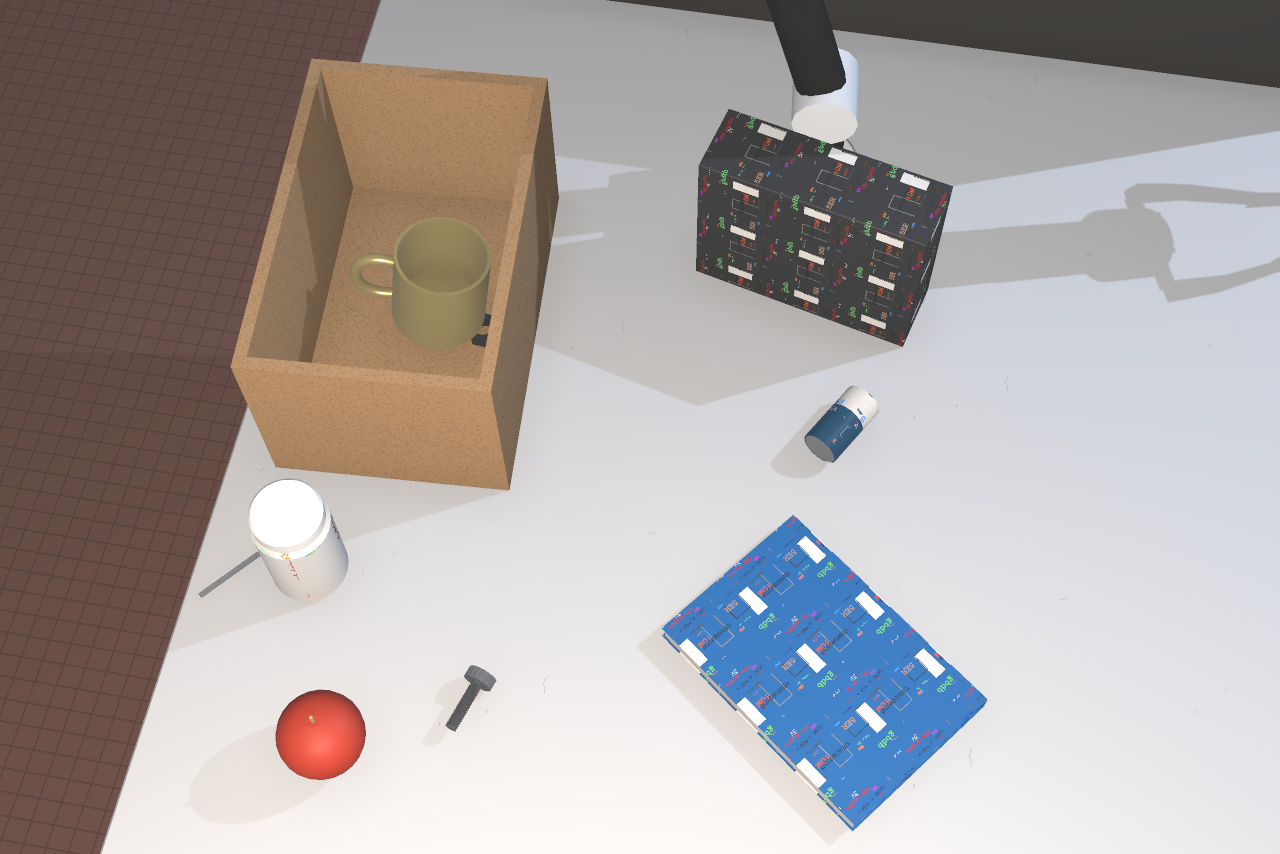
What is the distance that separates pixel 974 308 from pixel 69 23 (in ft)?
5.853

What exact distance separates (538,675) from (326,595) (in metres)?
0.185

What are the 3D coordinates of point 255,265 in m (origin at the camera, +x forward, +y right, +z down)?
(2.513, -0.559, -0.235)

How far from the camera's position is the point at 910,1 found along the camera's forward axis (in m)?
1.619

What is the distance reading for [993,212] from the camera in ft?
5.151

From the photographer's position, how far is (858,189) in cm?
139.2

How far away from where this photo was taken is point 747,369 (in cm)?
149.7

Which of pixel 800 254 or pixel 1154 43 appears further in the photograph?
pixel 1154 43

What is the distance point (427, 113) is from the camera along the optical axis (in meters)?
1.479

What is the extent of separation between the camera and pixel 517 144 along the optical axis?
1503 mm

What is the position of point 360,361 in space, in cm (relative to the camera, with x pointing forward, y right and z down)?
(150.3, -24.3, -5.7)

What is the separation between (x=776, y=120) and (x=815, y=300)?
0.217 meters

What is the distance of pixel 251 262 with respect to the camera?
251.5cm

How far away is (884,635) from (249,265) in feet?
4.712

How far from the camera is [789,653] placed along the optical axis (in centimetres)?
135.6

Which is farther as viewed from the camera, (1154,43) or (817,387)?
(1154,43)

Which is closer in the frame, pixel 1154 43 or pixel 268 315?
pixel 268 315
